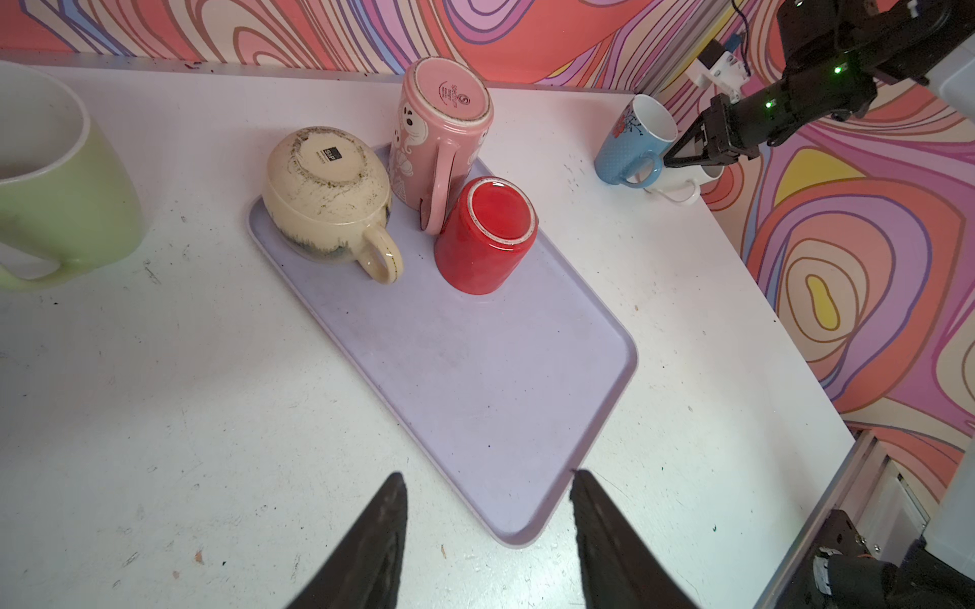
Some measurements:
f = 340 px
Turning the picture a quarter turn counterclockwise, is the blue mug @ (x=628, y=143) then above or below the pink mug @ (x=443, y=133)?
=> Above.
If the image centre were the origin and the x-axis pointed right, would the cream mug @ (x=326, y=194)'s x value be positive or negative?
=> Negative.
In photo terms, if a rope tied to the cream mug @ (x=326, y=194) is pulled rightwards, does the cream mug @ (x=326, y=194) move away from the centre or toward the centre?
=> Toward the centre.
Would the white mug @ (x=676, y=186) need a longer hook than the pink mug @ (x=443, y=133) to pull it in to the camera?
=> Yes.
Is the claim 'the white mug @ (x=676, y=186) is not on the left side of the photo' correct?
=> Yes.
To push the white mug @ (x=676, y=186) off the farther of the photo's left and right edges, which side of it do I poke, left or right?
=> Right.
